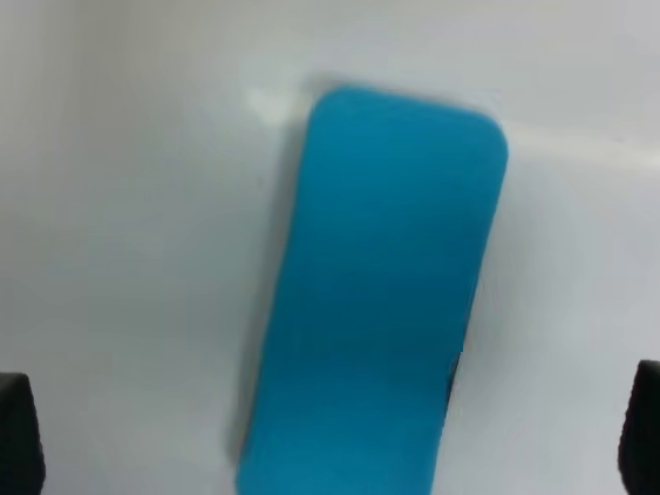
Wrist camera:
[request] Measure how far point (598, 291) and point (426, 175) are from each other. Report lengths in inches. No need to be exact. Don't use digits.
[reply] two inches
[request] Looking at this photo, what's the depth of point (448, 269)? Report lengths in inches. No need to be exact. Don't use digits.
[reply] seven inches
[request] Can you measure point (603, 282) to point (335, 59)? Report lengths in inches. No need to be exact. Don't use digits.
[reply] four inches
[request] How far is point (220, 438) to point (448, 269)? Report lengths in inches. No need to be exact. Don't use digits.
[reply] three inches
